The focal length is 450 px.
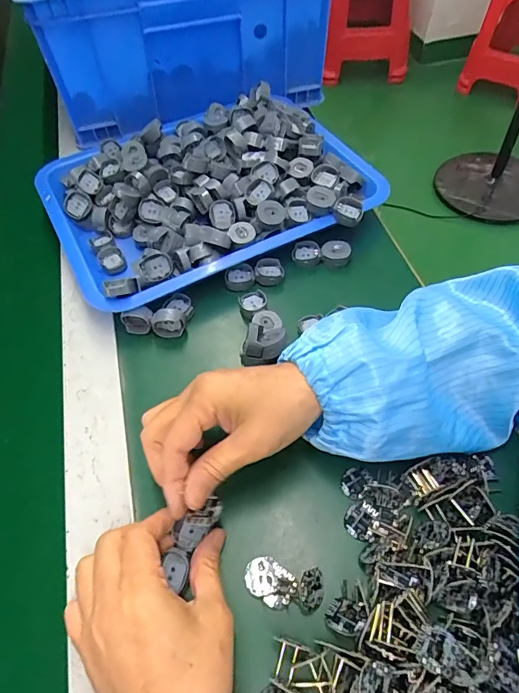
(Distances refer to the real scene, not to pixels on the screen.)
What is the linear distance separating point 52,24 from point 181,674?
1.956ft

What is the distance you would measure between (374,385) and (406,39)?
2.19 meters

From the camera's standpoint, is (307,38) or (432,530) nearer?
(432,530)

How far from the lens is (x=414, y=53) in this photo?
2004 mm

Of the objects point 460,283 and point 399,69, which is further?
point 399,69

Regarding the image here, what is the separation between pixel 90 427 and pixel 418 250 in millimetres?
1571

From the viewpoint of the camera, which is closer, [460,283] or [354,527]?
[354,527]

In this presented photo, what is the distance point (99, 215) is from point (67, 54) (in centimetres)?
20.2

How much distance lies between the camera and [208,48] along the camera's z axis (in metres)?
0.54

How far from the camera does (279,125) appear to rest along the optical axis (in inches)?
19.75

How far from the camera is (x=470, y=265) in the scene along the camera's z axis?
1.70 metres

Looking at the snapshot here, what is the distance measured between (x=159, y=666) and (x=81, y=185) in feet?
1.45

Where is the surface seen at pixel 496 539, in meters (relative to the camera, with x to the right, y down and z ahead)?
(0.152, 0.123, 0.287)

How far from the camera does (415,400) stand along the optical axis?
0.28 metres

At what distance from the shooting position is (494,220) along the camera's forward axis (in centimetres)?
151.3

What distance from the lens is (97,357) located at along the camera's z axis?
1.329 ft

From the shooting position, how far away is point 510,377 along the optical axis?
31.4cm

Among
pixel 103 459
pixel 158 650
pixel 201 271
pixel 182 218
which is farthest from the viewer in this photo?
pixel 182 218

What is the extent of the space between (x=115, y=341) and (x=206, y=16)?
1.244 ft

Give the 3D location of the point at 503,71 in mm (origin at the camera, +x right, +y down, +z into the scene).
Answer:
(1054, -1190, 1944)

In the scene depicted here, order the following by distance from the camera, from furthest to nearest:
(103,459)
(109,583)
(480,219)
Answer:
(480,219), (103,459), (109,583)

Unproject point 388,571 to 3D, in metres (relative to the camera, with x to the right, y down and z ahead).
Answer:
(0.079, 0.139, 0.277)

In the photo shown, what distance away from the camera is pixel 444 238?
160.7 cm
